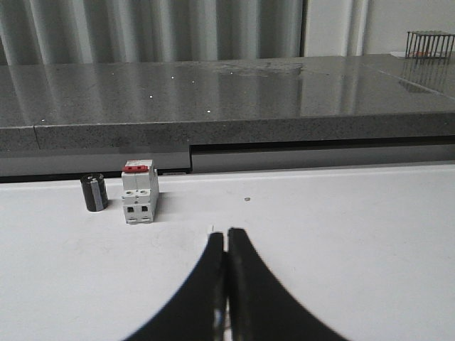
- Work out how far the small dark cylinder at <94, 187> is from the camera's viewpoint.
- About 47.4 cm
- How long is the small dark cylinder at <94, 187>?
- About 5.2 cm
